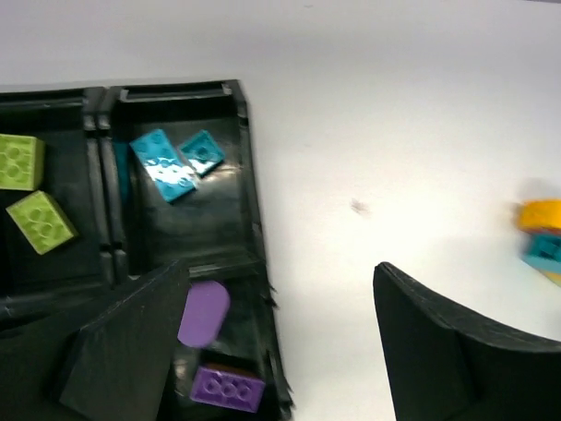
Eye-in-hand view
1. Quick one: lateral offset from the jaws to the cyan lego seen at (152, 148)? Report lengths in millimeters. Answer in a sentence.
Laterally, the cyan lego seen at (152, 148) lies away from the gripper tips by 126 millimeters to the left.
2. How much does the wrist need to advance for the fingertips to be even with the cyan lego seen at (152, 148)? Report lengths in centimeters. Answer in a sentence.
Depth-wise, along the approach, the cyan lego seen at (152, 148) lies in front of the fingers by 18.9 centimeters.
